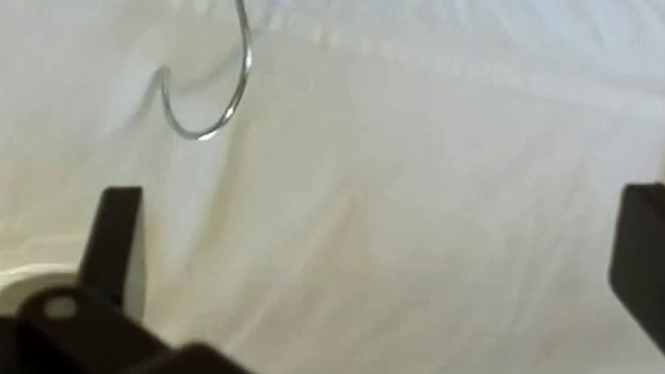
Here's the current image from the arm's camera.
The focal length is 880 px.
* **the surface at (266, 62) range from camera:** 11.5 inches.
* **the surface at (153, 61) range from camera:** 11.1 inches.
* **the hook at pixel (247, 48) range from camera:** 11.3 inches.
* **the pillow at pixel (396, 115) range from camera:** 12.3 inches.
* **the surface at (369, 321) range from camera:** 14.0 inches.
